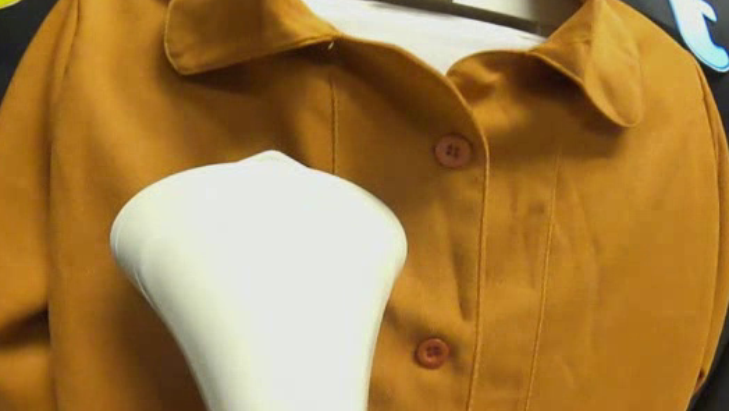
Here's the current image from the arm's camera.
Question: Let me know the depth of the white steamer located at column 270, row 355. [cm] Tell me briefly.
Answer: 10.5 centimeters, roughly.

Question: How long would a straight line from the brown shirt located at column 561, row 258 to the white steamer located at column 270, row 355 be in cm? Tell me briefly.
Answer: Close to 15.3 centimeters.

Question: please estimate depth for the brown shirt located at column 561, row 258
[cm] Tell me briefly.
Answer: Depth: 20.2 centimeters.

